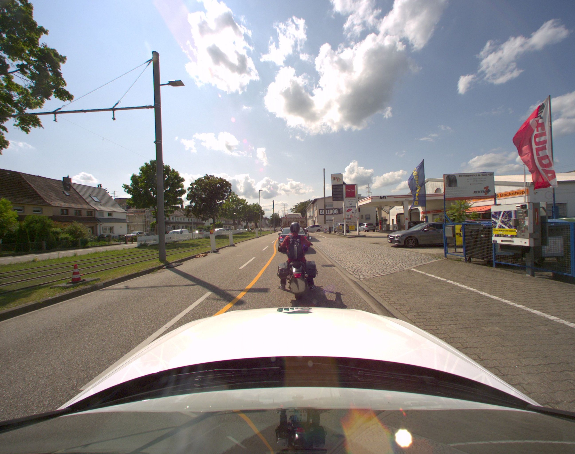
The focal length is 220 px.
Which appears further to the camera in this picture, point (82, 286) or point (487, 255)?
point (487, 255)

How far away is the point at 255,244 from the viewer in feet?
62.4

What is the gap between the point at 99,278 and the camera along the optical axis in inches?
261

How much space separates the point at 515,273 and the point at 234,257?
34.0 feet

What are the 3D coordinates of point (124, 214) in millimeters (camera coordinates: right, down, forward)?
(-33123, -2103, 42690)

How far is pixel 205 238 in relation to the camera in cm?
3453

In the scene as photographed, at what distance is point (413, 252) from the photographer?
9.95 meters

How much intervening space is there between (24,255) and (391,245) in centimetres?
2958

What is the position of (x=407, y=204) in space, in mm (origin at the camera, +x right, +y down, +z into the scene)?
(15343, -2754, 28464)

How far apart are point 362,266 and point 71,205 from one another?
44790mm

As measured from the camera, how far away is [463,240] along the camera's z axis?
7.34 meters

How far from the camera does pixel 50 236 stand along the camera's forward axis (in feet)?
67.9

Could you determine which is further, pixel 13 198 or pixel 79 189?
pixel 79 189

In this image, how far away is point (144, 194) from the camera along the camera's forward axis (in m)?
22.8

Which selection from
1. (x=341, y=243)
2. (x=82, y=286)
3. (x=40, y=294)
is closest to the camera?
(x=40, y=294)

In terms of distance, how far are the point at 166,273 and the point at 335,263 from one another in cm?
636

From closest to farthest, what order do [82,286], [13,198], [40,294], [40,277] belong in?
[40,294] → [82,286] → [40,277] → [13,198]

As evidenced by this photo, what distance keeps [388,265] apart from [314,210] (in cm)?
5226

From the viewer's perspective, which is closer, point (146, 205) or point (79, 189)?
point (146, 205)

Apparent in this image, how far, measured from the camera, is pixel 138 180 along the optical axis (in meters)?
23.9

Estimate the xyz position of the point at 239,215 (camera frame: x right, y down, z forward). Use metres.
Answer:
(-15.46, -2.99, 64.04)

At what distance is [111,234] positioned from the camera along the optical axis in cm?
3925

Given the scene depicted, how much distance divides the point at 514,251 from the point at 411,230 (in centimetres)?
691
